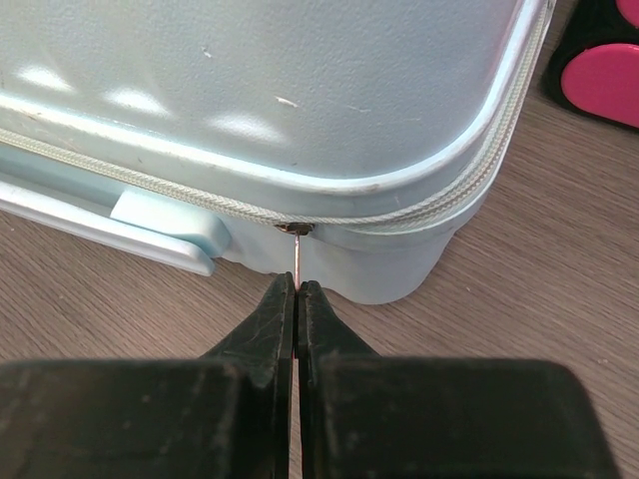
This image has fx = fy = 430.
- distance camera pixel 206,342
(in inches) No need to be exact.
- 10 inches.
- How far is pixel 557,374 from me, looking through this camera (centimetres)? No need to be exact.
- Somewhere near 4 centimetres.
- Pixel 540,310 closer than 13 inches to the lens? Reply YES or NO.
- YES.
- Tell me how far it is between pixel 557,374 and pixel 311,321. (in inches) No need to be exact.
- They're about 3 inches apart.
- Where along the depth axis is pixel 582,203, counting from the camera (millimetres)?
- Pixel 582,203 sits about 254 millimetres away.
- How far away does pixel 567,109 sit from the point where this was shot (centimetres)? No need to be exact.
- Roughly 28 centimetres from the viewpoint.
